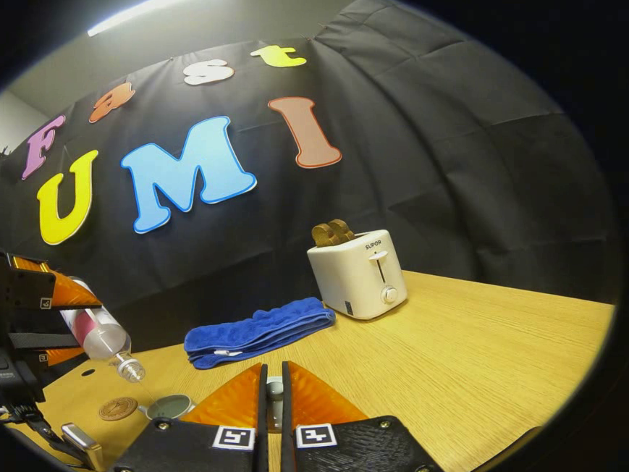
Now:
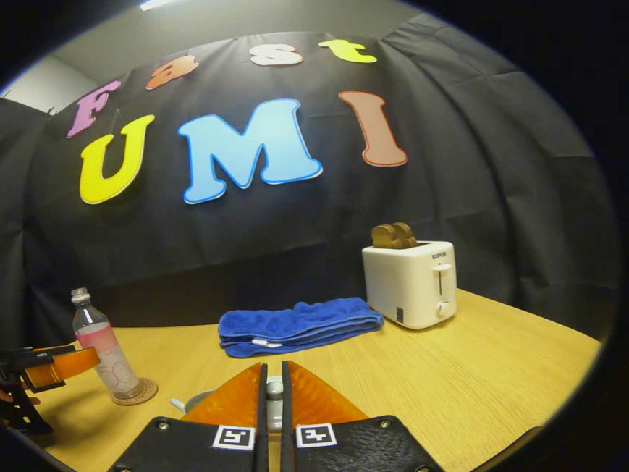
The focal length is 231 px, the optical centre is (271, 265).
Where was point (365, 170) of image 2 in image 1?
[301, 174]
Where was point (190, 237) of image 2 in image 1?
[145, 263]
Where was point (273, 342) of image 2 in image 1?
[233, 350]
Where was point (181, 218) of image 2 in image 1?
[135, 248]
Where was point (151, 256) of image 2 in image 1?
[115, 287]
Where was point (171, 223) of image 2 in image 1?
[127, 254]
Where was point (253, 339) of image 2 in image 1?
[215, 351]
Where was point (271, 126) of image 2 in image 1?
[204, 146]
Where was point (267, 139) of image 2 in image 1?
[202, 160]
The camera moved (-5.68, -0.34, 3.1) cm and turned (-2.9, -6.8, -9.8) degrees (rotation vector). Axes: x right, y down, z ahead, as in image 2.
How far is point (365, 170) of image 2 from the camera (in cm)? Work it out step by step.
In image 1: (301, 174)
Lens distortion: too large to triangulate
Depth by eye ≈ 56.2 cm
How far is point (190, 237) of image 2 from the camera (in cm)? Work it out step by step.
In image 1: (145, 263)
Lens distortion: too large to triangulate
Depth by eye ≈ 59.2 cm
